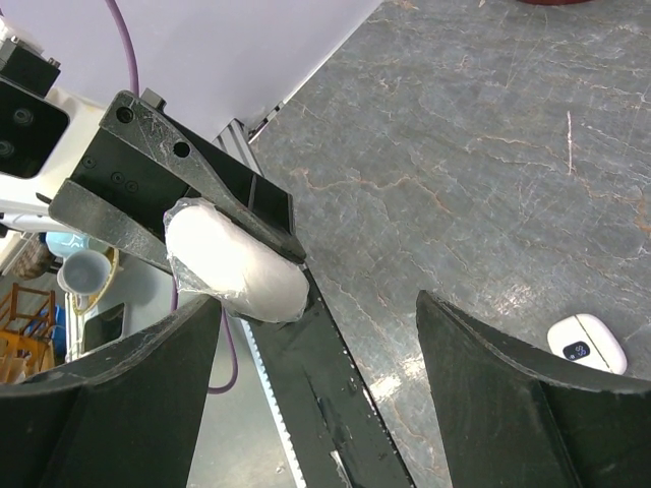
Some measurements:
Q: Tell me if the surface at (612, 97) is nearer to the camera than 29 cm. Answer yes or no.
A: No
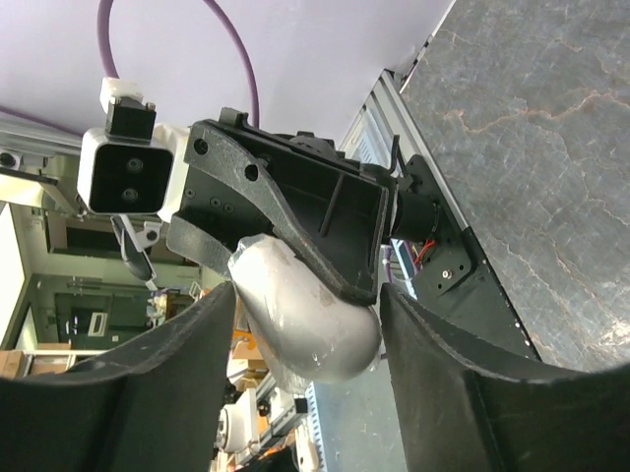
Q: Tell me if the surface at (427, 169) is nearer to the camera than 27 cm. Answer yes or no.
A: No
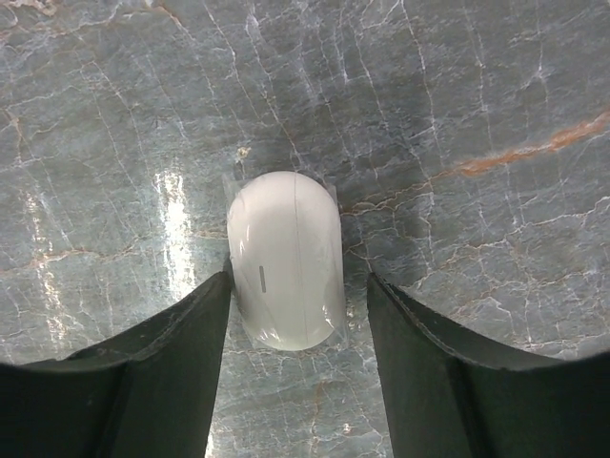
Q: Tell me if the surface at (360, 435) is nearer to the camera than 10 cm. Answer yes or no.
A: No
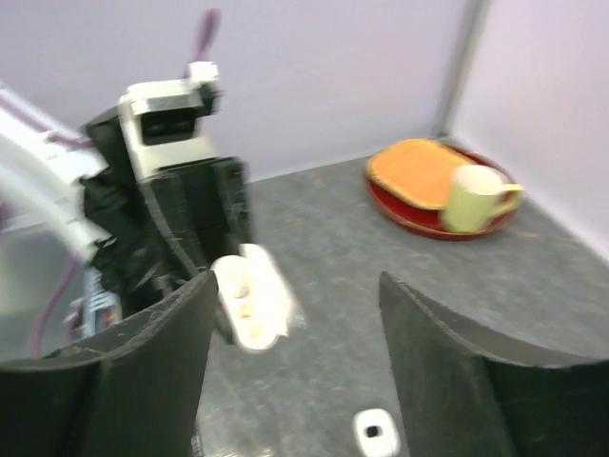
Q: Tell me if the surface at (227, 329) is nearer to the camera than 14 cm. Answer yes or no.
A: No
